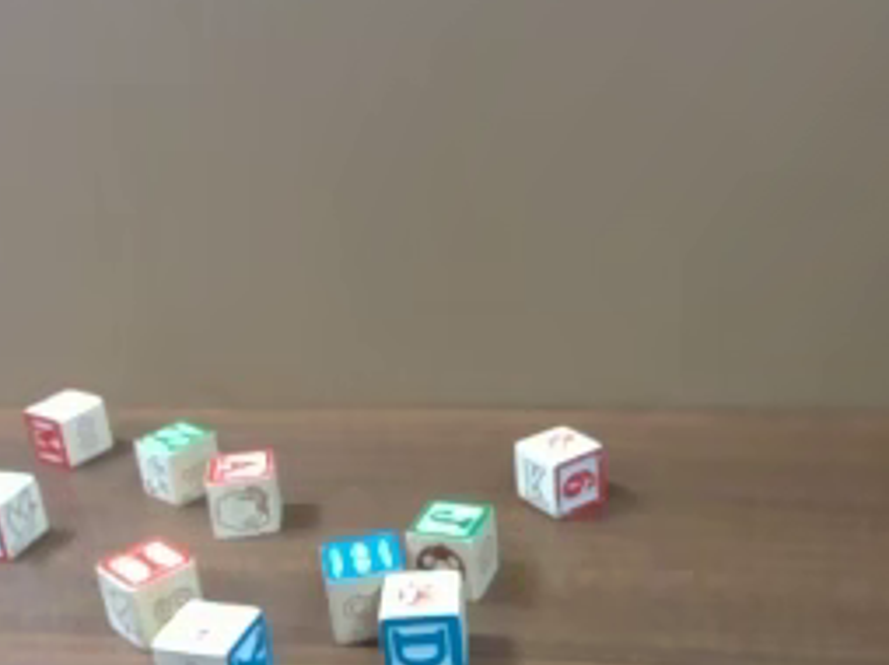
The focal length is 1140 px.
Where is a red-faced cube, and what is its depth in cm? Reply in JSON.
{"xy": [561, 456], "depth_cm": 51.2}
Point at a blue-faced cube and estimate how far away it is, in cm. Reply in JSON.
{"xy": [421, 603], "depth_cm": 41.0}
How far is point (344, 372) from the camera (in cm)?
65.8
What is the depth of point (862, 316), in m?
0.597
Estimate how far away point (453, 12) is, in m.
0.560
